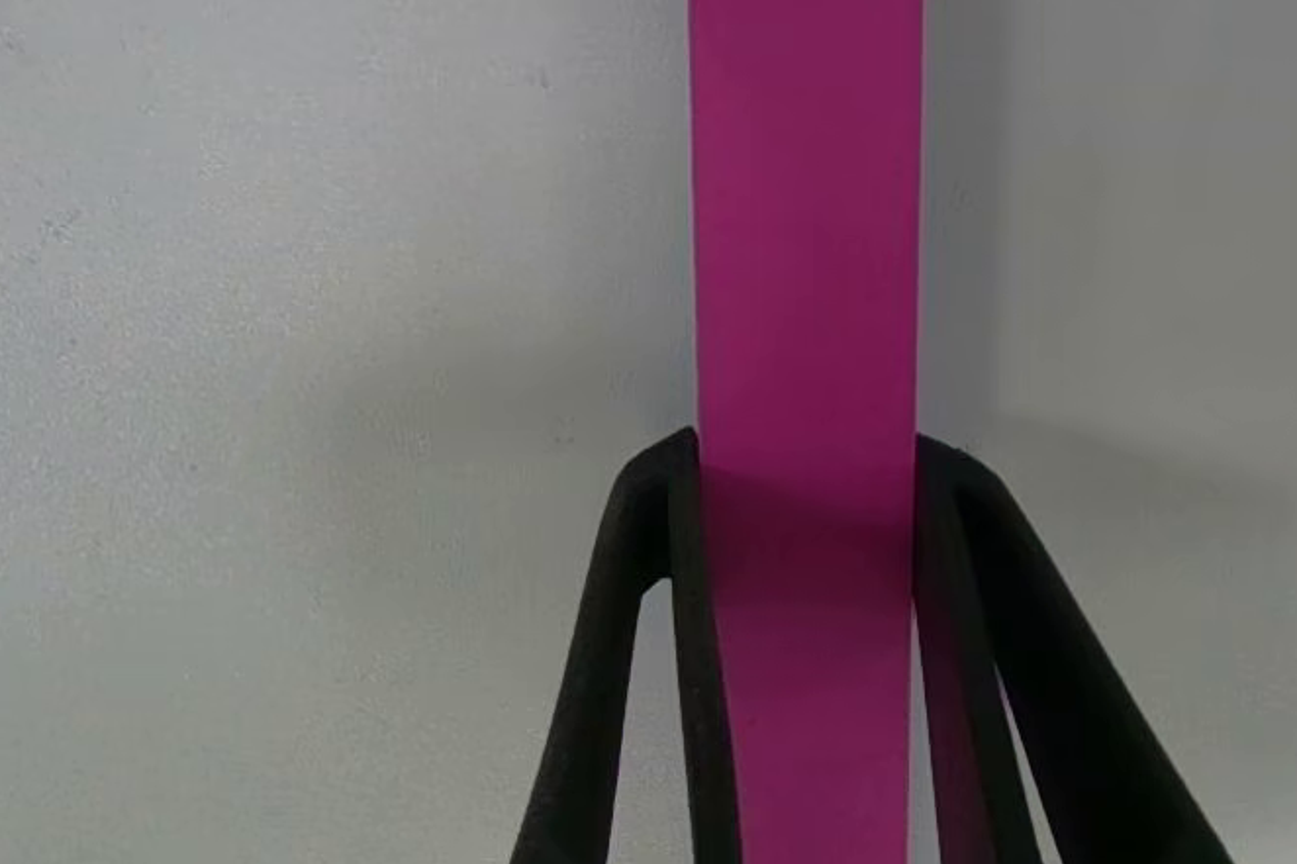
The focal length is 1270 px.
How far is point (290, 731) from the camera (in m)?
0.134
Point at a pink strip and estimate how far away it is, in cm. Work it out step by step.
Location: (808, 230)
Edge pixels: (700, 466), (915, 466)
Size in pixels = 915 - 700 = 215 px
Physical size ~ 1.9 cm
Distance = focal length * physical size / size in pixels = 1270 * 1.9 / 215 = 11.2 cm
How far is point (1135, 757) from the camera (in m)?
0.087
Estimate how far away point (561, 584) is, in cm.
13.1
